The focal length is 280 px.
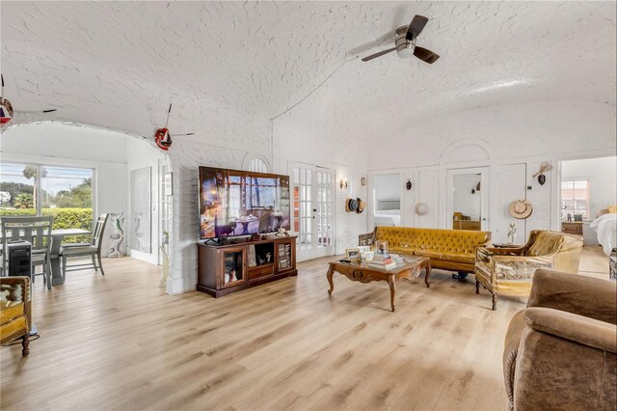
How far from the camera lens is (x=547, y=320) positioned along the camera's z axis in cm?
114

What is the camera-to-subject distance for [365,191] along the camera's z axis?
7539mm

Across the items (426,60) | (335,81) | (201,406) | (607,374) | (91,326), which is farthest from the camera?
(335,81)

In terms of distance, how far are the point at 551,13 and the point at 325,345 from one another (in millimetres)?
4087

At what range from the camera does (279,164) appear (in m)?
5.28

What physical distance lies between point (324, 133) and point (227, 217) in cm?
316

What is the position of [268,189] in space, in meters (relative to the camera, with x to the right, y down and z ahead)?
(-0.66, -0.26, 4.58)

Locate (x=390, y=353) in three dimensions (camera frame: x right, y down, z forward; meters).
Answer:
(0.66, 1.18, 2.22)

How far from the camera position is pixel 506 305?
330 cm

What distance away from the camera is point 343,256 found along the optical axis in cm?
660

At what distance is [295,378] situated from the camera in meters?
1.91

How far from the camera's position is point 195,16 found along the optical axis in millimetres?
2648

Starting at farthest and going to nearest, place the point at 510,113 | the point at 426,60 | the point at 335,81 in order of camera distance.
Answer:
the point at 510,113
the point at 335,81
the point at 426,60

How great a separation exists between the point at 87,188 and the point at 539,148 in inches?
371

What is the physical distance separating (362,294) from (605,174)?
5512 millimetres

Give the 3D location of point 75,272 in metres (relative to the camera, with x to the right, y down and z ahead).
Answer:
(-4.02, 1.16, 4.82)

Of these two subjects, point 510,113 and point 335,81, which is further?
point 510,113

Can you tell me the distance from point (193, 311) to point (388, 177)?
305 inches

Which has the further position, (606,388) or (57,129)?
(57,129)

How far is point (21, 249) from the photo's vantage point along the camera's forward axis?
10.5 feet

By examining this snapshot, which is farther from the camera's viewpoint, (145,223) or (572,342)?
(145,223)

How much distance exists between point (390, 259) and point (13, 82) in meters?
4.28

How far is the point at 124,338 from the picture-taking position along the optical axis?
2.50m
